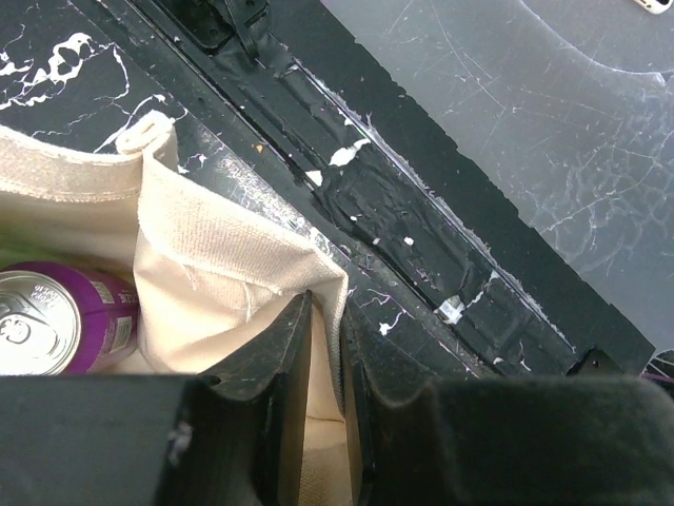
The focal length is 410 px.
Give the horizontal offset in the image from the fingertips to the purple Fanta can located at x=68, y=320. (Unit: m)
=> 0.118 m left
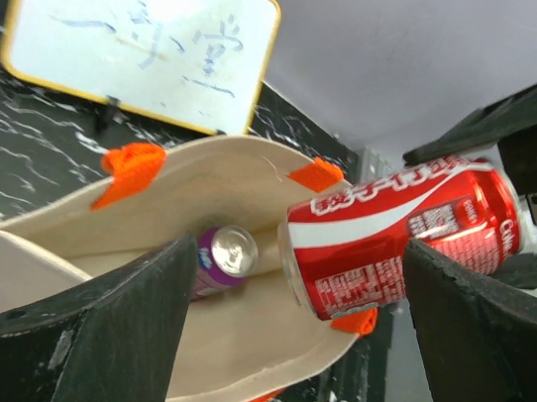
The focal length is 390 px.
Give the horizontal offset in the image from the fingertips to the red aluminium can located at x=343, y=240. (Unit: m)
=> 0.021 m right
